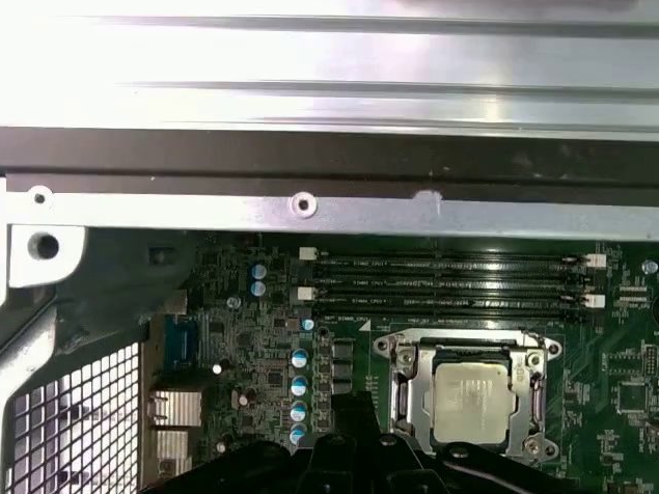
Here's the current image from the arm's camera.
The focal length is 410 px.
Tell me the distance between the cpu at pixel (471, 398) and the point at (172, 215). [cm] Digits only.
19.4

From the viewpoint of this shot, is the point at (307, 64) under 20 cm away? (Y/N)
N.

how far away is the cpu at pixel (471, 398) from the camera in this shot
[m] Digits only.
0.216

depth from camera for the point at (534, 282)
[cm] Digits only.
22.2

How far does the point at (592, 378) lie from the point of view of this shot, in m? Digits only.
0.224

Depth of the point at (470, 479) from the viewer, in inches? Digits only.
4.0

